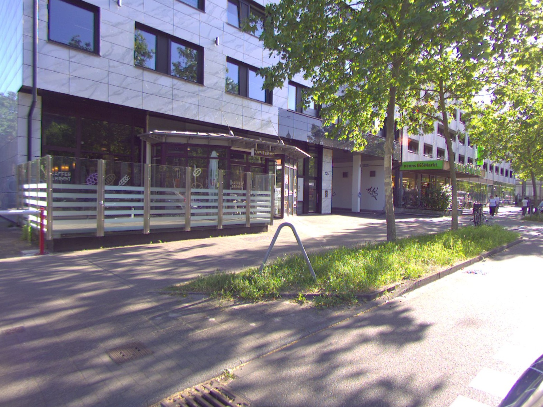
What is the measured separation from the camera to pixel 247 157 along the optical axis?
52.0 feet

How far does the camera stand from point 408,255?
23.6 ft

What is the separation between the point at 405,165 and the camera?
2763 centimetres

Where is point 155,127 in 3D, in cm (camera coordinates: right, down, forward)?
(-484, -306, 1404)

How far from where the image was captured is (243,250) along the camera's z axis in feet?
27.2

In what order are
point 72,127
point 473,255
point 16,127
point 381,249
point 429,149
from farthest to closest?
1. point 429,149
2. point 72,127
3. point 16,127
4. point 473,255
5. point 381,249

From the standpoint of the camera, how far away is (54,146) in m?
11.7

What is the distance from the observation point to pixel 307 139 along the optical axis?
19116 millimetres

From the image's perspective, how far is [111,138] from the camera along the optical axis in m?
13.9

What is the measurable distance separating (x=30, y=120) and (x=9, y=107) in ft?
6.96

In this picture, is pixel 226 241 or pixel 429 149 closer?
pixel 226 241

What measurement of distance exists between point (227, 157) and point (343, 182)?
19.1 metres

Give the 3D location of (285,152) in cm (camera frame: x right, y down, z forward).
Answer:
(70, -243, 1658)

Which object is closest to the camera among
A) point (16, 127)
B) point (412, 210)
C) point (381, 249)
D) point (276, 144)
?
point (381, 249)

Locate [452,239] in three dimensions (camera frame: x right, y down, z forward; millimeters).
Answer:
(4694, 896, 8753)

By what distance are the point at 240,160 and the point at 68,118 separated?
22.7 ft

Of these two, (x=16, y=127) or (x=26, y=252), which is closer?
(x=26, y=252)

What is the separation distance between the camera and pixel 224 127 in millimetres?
16483

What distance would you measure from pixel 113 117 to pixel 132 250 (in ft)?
23.9

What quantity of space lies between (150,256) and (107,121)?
27.0ft

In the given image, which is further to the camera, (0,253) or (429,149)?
(429,149)

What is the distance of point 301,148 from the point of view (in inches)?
670

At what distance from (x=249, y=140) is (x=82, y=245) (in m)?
8.21
